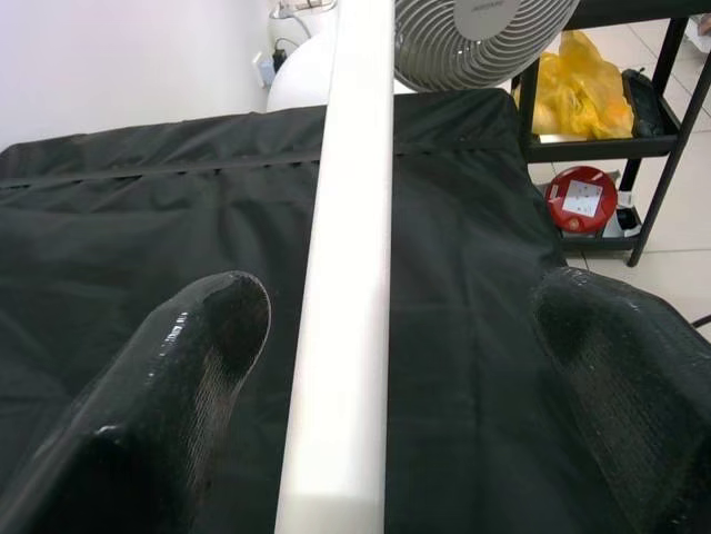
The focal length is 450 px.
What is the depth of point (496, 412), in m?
0.214
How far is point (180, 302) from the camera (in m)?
0.074
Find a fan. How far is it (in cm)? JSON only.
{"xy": [478, 32], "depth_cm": 48.5}
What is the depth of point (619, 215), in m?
1.146
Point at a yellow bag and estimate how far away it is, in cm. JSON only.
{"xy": [578, 82], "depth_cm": 93.5}
